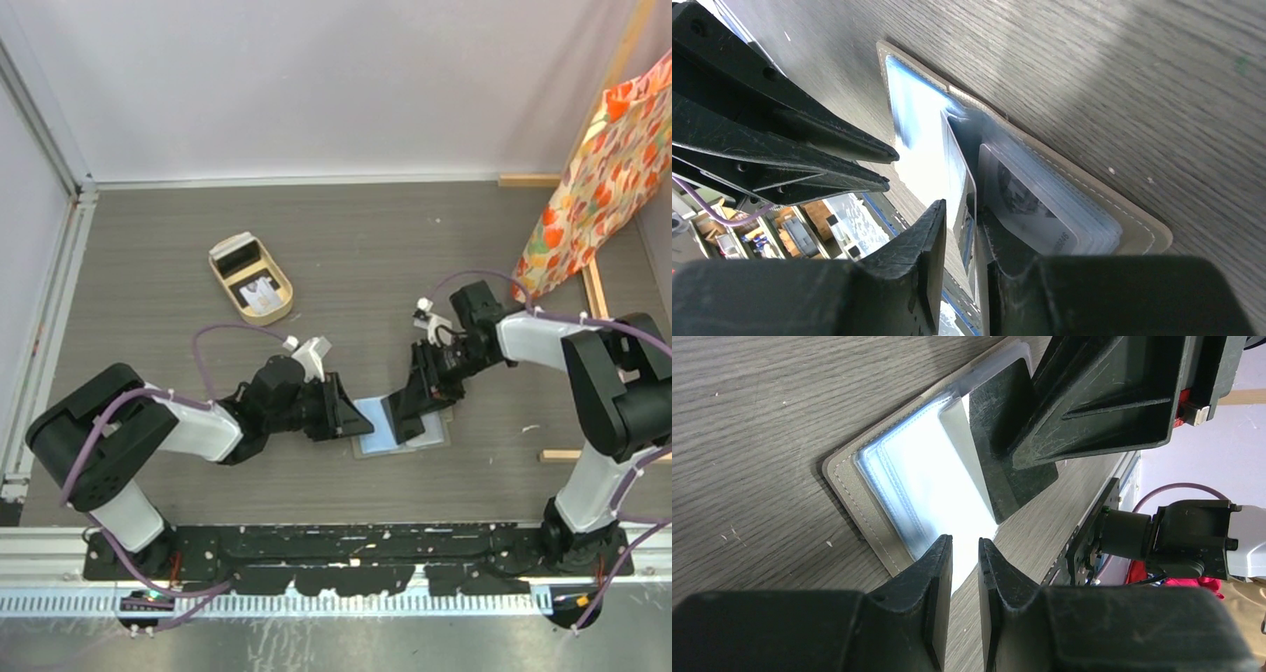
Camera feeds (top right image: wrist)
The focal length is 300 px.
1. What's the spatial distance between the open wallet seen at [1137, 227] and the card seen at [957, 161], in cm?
8cm
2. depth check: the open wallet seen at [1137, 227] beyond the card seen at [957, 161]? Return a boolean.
False
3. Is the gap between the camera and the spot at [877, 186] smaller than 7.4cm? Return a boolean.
False
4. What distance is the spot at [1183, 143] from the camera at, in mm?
77mm
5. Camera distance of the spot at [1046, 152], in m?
0.11m
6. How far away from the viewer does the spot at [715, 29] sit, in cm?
15cm
